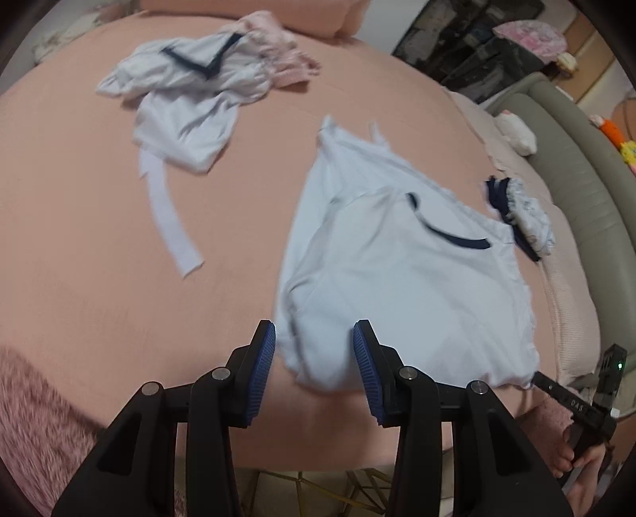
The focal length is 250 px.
(1) depth from camera for the spot at <292, 383>
I need it in centimetres.
Solution: 13.4
(2) Which sits in front relative to the camera, the spot at <464, 83> or the spot at <115, 234>?
Solution: spot at <115, 234>
(3) Distance between the spot at <447, 239> and the spot at <141, 273> please
I need it in centimetres.
Solution: 28.0
(4) Of the spot at <447, 239> and the spot at <344, 241>, which one is farther from the camera?
Solution: spot at <447, 239>
(5) depth of the spot at <503, 171>
I need it in centimetres.
Solution: 56.6
(6) What's the distance to the spot at <141, 273> from the camera position? I need it in centimetres.
Solution: 12.6
